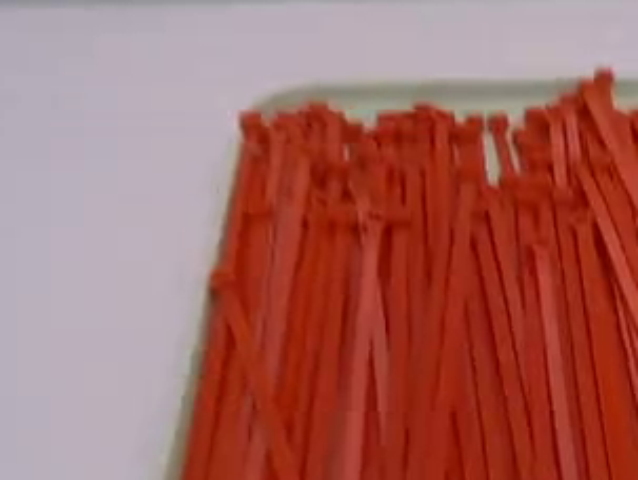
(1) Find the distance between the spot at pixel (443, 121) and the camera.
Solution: 38.6 cm
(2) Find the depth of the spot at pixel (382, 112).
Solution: 39.9 cm
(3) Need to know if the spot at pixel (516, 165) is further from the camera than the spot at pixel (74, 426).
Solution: yes
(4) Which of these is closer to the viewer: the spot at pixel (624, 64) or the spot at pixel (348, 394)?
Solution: the spot at pixel (348, 394)
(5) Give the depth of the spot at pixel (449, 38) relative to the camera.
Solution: 46.6 cm
